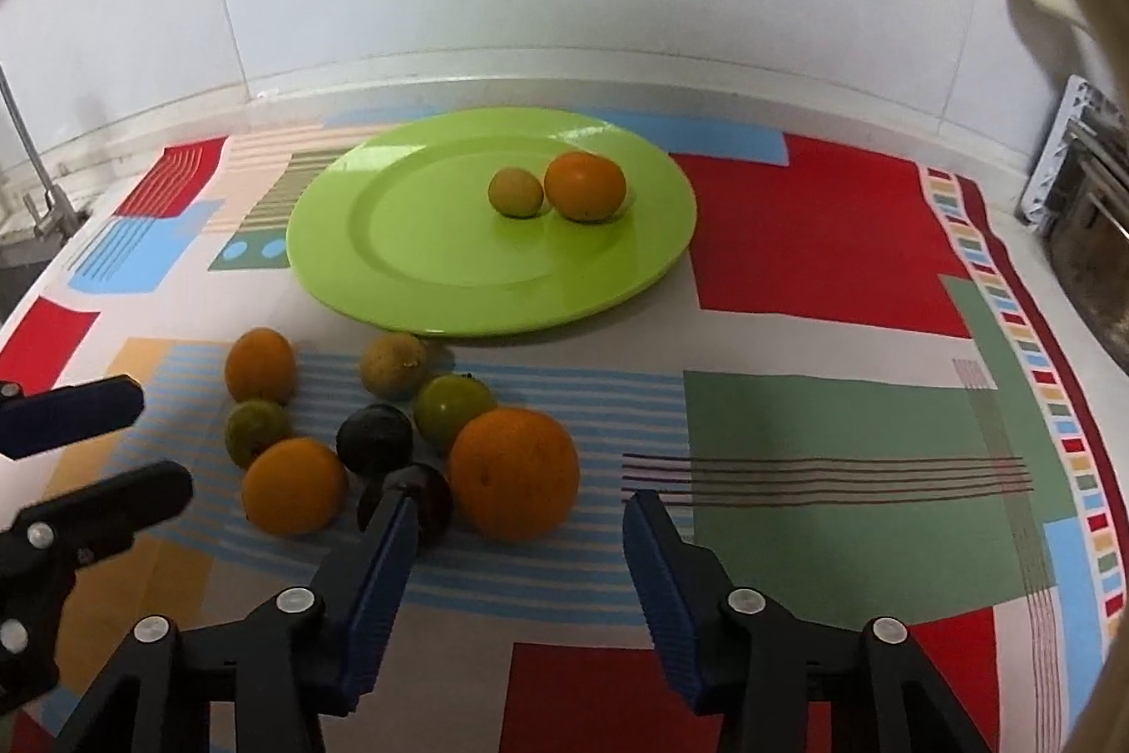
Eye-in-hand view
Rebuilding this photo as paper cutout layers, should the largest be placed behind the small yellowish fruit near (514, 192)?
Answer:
no
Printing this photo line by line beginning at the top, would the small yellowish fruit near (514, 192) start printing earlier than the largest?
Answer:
yes
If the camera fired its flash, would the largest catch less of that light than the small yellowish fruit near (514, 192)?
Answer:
no
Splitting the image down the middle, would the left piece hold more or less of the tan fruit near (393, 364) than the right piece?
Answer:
more
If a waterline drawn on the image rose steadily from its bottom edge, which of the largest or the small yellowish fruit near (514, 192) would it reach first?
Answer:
the largest
